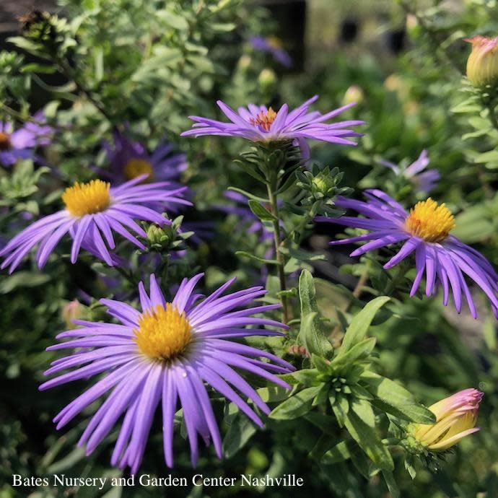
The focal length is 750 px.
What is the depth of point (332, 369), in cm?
11.9
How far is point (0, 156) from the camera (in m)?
0.175
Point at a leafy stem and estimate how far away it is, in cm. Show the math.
Pixel: (278, 242)
Endpoints: (272, 175), (286, 322)
Size in pixels = sqrt((286 - 272)^2 + (322 - 175)^2) = 148 px
Actual size ≈ 2.6 cm
Depth = focal length * actual size / size in pixels = 750 * 2.6 / 148 = 13.2 cm
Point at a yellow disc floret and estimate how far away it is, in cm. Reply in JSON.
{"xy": [163, 333], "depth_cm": 11.7}
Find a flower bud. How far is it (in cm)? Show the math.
Pixel: (448, 421)
Endpoints: (419, 444), (482, 394)
Size in pixels = sqrt((482 - 419)^2 + (444 - 394)^2) = 80 px
Actual size ≈ 1.3 cm
Depth = focal length * actual size / size in pixels = 750 * 1.3 / 80 = 12.2 cm
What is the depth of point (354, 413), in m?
0.120
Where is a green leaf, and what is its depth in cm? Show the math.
Pixel: (311, 319)
Endpoints: (302, 271), (318, 355)
Size in pixels = sqrt((318 - 302)^2 + (355 - 271)^2) = 86 px
Actual size ≈ 1.4 cm
Depth = focal length * actual size / size in pixels = 750 * 1.4 / 86 = 12.2 cm
